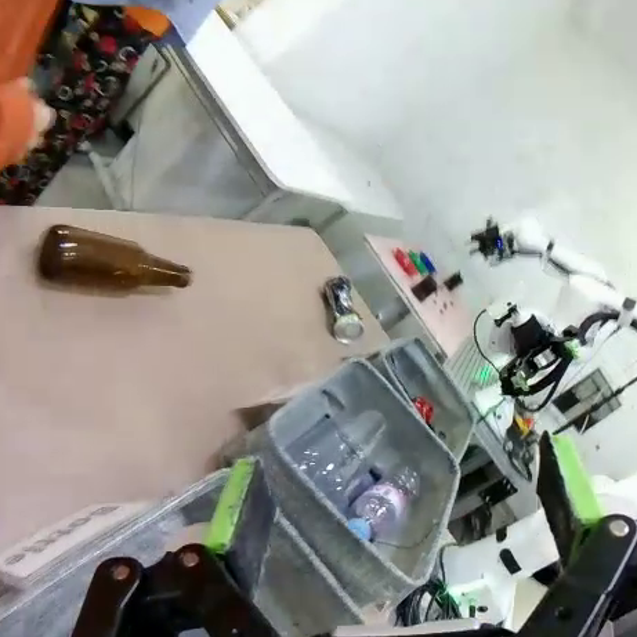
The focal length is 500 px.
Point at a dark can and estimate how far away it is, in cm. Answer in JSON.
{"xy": [341, 308], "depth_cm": 91.1}
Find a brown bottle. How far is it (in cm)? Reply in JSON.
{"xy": [109, 260], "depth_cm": 43.8}
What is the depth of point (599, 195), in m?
3.100
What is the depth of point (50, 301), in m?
0.393
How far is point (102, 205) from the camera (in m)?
1.828
